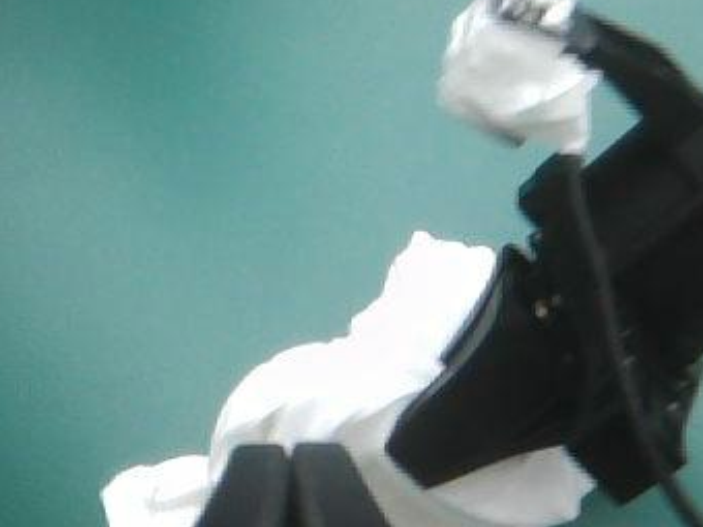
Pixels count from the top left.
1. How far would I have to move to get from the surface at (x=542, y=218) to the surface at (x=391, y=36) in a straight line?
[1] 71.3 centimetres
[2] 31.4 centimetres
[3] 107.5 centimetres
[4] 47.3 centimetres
2
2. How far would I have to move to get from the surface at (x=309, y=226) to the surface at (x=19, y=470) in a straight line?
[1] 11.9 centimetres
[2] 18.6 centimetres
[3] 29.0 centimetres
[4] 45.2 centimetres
2
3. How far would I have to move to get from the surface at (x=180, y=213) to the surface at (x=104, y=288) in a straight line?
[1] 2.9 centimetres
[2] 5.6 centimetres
2
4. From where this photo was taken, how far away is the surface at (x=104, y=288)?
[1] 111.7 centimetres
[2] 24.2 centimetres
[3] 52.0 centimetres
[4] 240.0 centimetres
3
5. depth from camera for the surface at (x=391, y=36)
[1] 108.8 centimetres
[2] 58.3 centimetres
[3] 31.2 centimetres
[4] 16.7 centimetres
2
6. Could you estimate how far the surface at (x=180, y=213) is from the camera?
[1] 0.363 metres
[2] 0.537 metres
2
